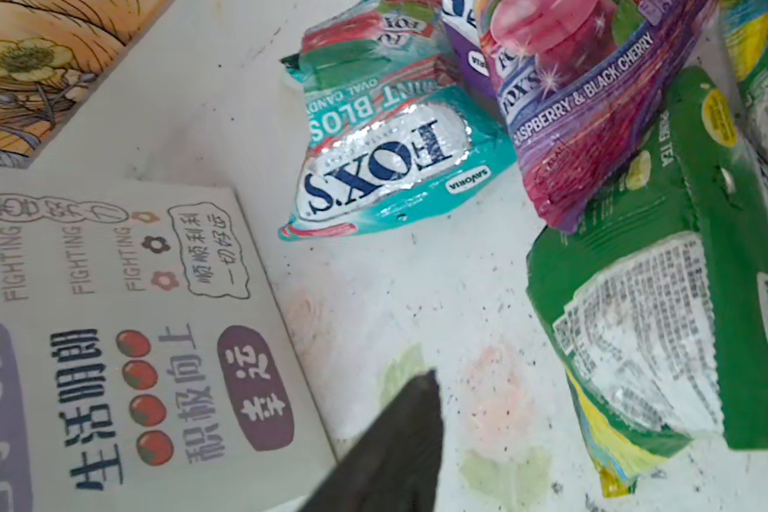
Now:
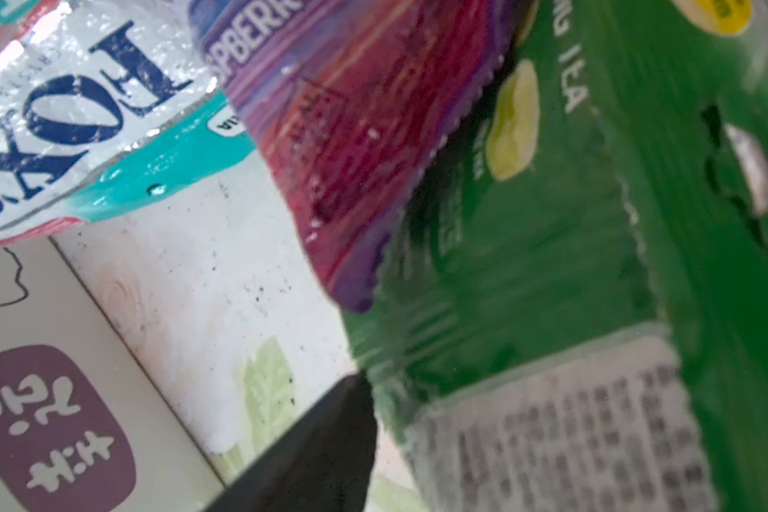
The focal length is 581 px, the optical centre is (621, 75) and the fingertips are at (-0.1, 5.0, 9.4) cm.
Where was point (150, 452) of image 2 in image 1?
[300, 423]
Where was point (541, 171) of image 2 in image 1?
[650, 185]
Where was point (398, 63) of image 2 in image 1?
[592, 144]
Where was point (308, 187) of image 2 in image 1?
[548, 186]
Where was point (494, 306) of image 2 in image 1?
[631, 228]
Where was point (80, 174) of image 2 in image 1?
[374, 197]
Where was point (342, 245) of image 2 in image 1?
[562, 206]
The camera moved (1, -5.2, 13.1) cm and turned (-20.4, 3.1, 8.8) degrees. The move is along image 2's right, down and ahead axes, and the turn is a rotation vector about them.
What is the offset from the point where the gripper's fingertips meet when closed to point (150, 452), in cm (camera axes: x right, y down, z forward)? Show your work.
Match in image 1: (300, 423)
Lens distortion: small
With the camera's turn undone = (300, 423) rotated by (20.4, -3.1, -8.8) degrees = (343, 229)
Parallax in y = 229 - 452 = -223 px
Pixels from centre = 229 - 75 = 154 px
Depth = (focal length * move down - pixels from centre * move ahead) / parallax = (581 * (-5.2) - 154 * 13.1) / (-223) = (-3021.2 - 2017.4) / (-223) = -5038.6 / (-223) = 22.6 cm
Right of the camera ~ -18.4 cm
Down from the camera ~ 13.7 cm
Offset = (right, down, depth) - fingertips = (-18.4, 13.7, 22.6) - (-0.1, 5.0, 9.4) = (-18.3, 8.7, 13.2) cm
If I closed now, would that point be between the fingertips? no
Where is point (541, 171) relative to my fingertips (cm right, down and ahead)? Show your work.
Match in image 1: (650, 185)
Lens distortion: small
With the camera's turn undone = (650, 185) rotated by (20.4, -3.1, -8.8) degrees = (619, -27)
Parallax in y = -27 - 171 = -198 px
Pixels from centre = -27 - 75 = -102 px
Depth = (focal length * move down - pixels from centre * move ahead) / parallax = (581 * (-5.2) - (-102) * 13.1) / (-198) = (-3021.2 - (-1336.2)) / (-198) = -1685 / (-198) = 8.5 cm
Right of the camera = (x - centre x) * depth / focal length = (541 - 621) * 8.5 / 581 = -1.2 cm
Down from the camera = (y - centre y) * depth / focal length = (171 - 75) * 8.5 / 581 = 1.4 cm
Offset = (right, down, depth) - fingertips = (-1.2, 1.4, 8.5) - (-0.1, 5.0, 9.4) = (-1.1, -3.6, -0.9) cm
If I closed now, would that point be between the fingertips? no
